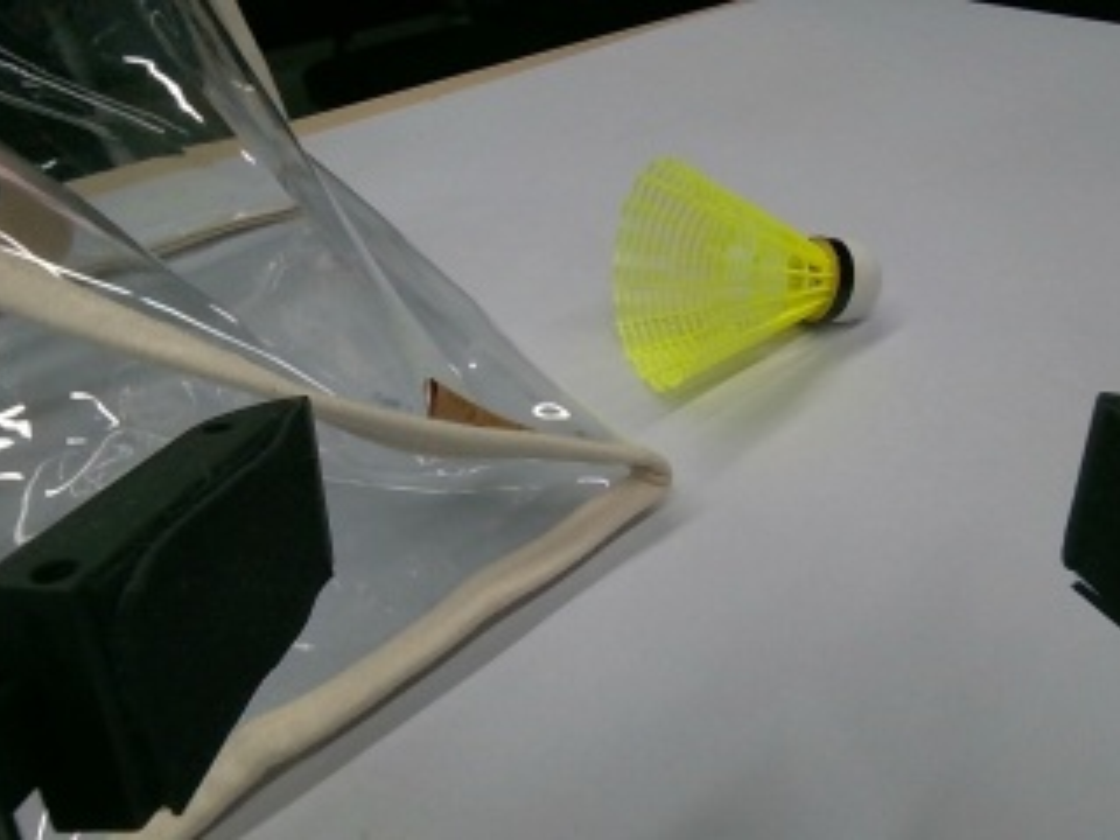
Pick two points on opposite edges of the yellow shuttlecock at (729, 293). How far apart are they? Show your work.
True size ~ 5.3 cm
Opposite edges: (689, 381), (766, 216)
Apparent size = sqrt((766 - 689)**2 + (381 - 216)**2) = 182 px
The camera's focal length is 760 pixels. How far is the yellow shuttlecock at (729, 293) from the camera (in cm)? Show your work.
Distance = focal length * true size / apparent size = 760 * 5.3 / 182 = 22.1 cm
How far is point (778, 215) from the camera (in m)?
0.309
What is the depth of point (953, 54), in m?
0.472
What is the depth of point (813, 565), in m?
0.171
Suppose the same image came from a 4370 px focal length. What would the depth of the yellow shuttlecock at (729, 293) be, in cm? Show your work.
Distance = focal length * true size / apparent size = 4370 * 5.3 / 182 = 127.3 cm
